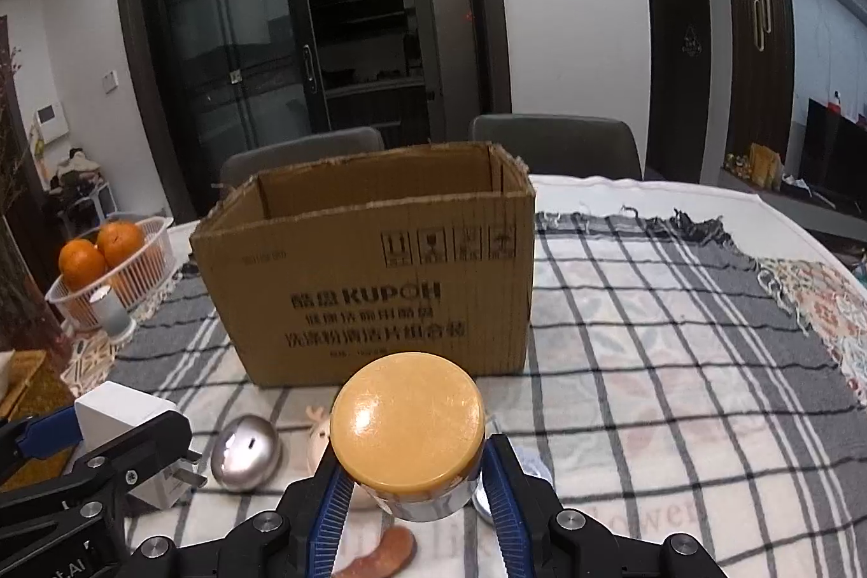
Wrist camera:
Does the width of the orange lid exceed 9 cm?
Nope.
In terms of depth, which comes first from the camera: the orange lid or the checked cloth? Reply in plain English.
Of the orange lid and the checked cloth, the lower depth value goes to the orange lid.
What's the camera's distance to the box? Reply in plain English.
As far as I can tell, the box is 24.3 cm from the camera.
